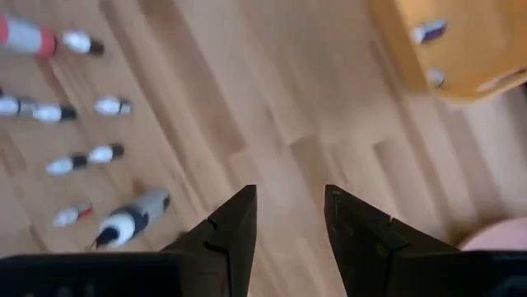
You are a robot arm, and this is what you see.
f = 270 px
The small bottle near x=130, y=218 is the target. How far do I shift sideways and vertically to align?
Left: 0.145 m; down: 0.097 m

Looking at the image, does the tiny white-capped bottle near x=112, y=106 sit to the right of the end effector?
No

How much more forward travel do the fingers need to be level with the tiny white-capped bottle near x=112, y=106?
0.198 m

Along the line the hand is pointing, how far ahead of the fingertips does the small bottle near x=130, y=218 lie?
0.122 m

